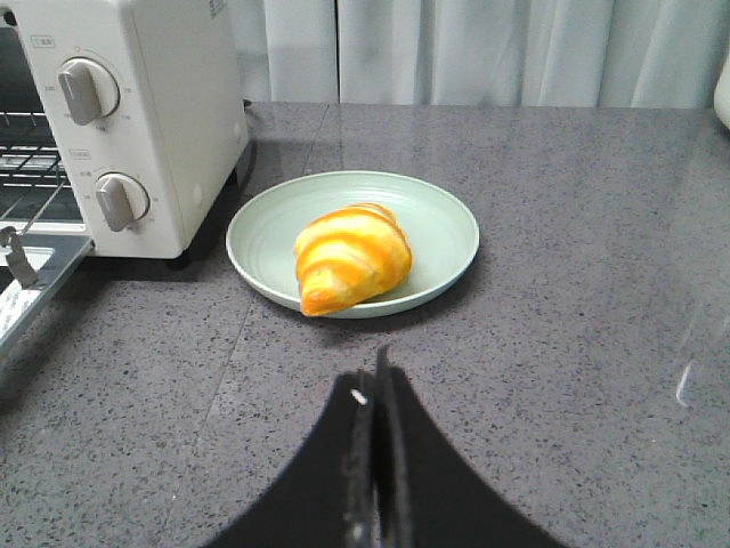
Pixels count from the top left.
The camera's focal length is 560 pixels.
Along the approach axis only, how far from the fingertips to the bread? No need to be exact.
Roughly 0.24 meters.
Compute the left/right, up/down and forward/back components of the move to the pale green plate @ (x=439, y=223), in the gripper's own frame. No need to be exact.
0.06 meters to the right; 0.07 meters down; 0.36 meters forward.
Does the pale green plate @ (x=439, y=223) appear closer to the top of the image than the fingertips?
Yes.
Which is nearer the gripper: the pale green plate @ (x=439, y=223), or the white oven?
The white oven.
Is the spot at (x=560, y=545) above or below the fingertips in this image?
Below.
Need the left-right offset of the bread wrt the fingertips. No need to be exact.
0.01 meters to the left.
